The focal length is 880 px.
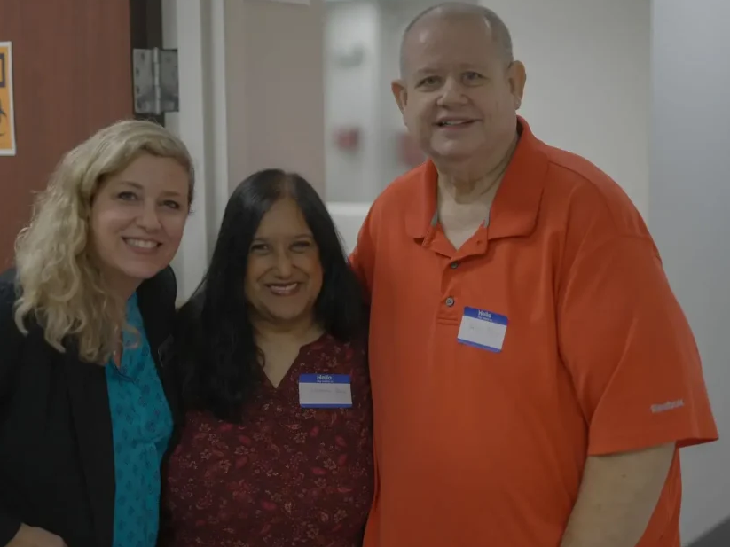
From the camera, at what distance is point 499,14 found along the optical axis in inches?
119

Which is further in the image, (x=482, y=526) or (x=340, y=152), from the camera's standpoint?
(x=340, y=152)

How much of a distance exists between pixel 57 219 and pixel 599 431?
96cm

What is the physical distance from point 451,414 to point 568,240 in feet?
1.18

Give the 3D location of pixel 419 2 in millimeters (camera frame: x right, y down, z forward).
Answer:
(275, -1385, 4520)

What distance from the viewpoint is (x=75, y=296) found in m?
1.44

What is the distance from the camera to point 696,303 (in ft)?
10.4

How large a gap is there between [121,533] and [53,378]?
32 centimetres

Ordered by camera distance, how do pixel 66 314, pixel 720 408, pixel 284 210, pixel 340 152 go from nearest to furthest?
pixel 66 314 < pixel 284 210 < pixel 720 408 < pixel 340 152

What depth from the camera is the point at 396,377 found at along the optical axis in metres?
1.62

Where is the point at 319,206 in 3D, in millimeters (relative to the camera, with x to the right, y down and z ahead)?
(-91, -135, 1767)

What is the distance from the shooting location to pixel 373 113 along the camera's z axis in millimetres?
4822

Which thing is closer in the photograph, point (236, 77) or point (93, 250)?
point (93, 250)

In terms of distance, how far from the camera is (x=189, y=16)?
1835mm

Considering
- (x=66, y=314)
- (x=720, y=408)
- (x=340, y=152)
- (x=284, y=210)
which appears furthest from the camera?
(x=340, y=152)

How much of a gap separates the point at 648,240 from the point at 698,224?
1820 mm

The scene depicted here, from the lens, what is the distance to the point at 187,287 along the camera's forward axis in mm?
1950

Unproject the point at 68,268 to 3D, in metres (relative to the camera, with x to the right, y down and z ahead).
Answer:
(-0.49, -0.01, 1.45)

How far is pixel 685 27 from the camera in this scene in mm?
2935

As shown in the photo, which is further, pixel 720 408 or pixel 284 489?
pixel 720 408

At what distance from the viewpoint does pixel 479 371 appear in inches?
59.4

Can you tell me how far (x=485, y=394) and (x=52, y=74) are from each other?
114cm

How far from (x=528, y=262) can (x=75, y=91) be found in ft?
3.37
